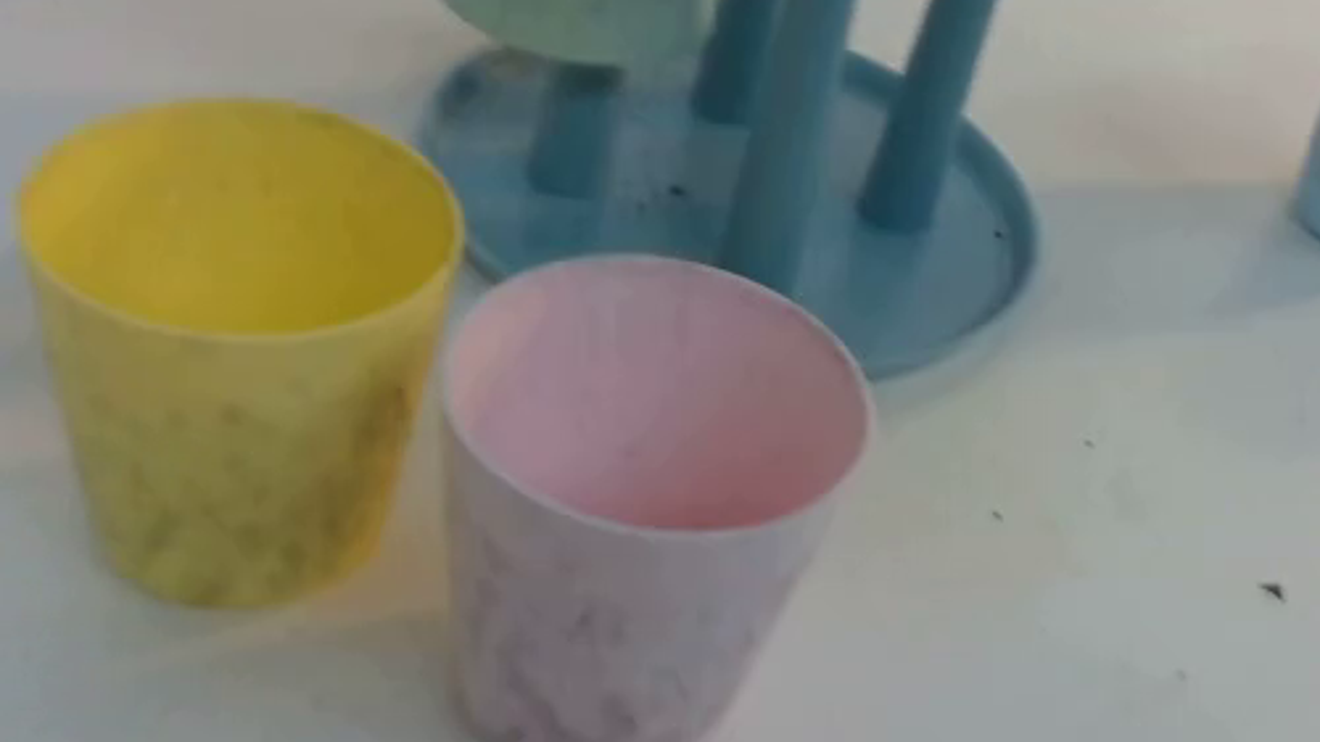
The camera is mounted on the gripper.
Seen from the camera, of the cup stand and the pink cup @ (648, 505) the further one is the cup stand.
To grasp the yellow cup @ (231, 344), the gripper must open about 3 inches.
